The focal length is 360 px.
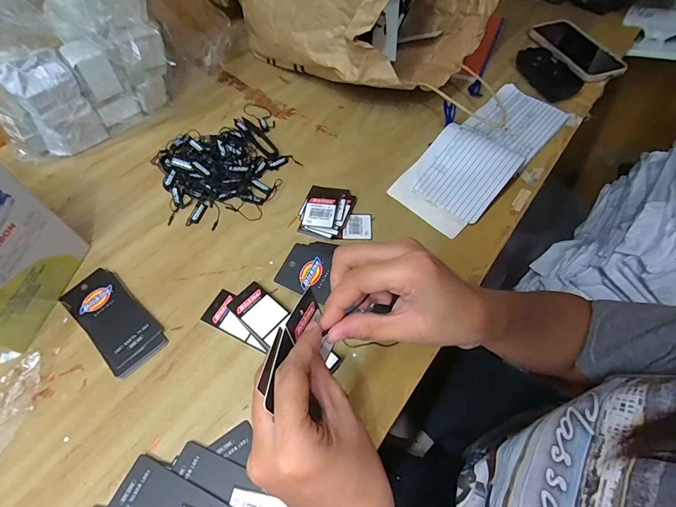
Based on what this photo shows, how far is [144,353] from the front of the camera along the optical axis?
337mm

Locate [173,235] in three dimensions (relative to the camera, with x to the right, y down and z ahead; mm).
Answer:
(-190, -21, 411)

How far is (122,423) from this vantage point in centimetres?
30.8

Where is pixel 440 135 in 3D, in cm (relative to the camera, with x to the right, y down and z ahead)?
(12.9, -14.8, 44.6)

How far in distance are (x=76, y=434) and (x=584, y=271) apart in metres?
0.79

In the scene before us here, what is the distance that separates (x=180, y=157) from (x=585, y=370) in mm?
483

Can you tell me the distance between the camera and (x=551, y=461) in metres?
0.24

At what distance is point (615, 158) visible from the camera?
1.08 metres

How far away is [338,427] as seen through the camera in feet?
0.60

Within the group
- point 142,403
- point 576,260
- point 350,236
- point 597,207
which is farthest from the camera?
point 597,207

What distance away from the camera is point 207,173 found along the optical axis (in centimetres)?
44.1

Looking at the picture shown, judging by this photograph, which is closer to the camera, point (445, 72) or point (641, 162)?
point (445, 72)

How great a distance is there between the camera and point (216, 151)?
0.45 meters

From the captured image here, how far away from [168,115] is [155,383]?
0.37 m

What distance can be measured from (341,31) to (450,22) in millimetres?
210

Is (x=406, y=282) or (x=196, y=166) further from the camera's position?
(x=196, y=166)

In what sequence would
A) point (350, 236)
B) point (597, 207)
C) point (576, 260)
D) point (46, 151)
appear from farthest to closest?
point (597, 207) → point (576, 260) → point (46, 151) → point (350, 236)

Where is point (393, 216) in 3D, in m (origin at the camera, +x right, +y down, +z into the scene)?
(0.066, -0.044, 0.422)

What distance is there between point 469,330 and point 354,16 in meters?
0.36

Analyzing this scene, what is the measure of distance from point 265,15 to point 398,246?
0.44 meters

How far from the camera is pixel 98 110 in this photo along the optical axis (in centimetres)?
46.0

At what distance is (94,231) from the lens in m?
0.41

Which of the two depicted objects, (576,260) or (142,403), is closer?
(142,403)
